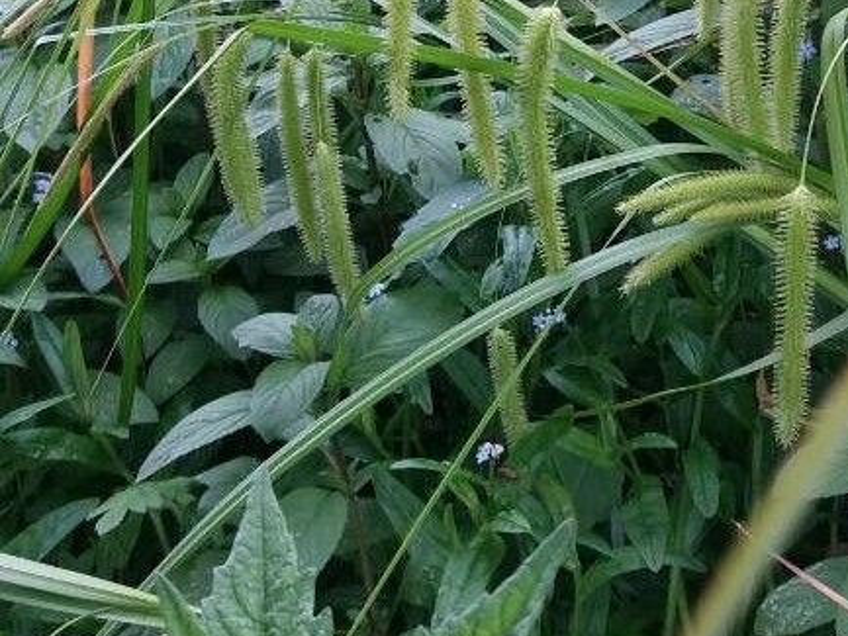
Q: Find the depth of the broad green leaf seen at 198,431.
[A] 35 centimetres [B] 64 centimetres
A: [B]
